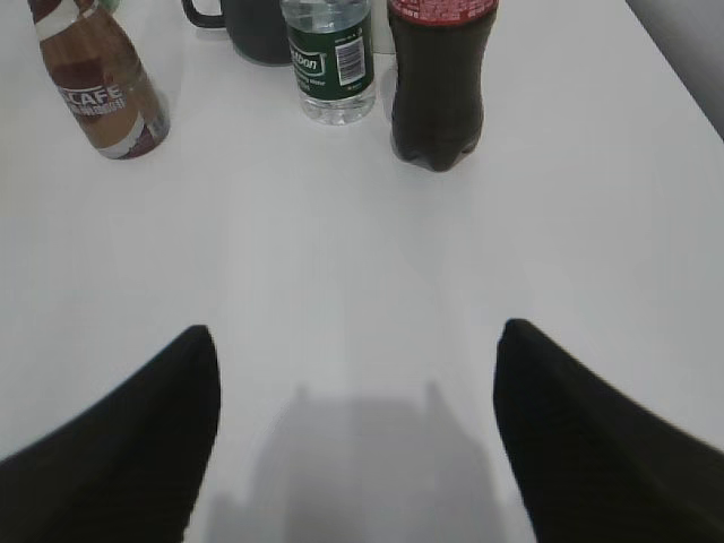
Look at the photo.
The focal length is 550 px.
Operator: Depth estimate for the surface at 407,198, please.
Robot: The surface at 407,198 sits about 36.9 centimetres away.
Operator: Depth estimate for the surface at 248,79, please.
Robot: The surface at 248,79 sits about 45.3 centimetres away.
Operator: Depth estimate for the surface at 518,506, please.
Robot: The surface at 518,506 sits about 25.7 centimetres away.
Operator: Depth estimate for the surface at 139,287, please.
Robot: The surface at 139,287 sits about 33.9 centimetres away.
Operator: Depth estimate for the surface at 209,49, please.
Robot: The surface at 209,49 sits about 48.0 centimetres away.
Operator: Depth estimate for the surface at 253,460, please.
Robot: The surface at 253,460 sits about 27.5 centimetres away.
